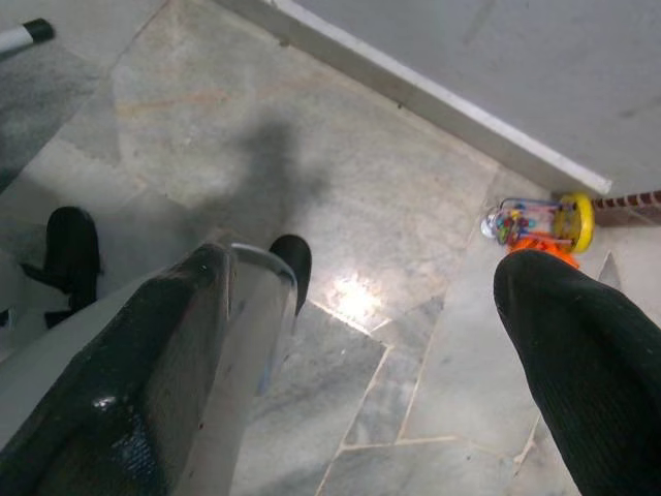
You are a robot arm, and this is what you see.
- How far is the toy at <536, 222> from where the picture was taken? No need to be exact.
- Approx. 25 inches.
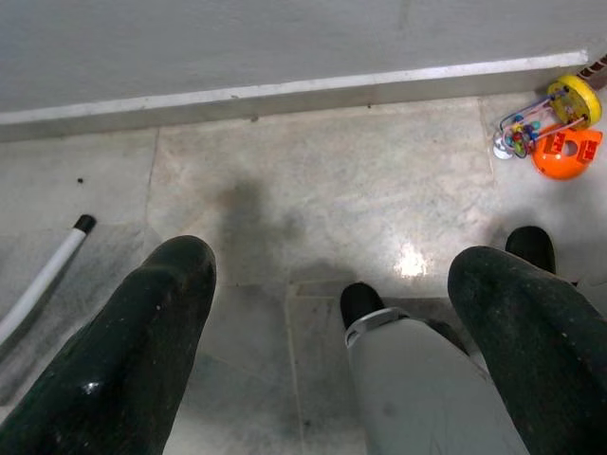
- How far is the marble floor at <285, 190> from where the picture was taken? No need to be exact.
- Approx. 26 inches.
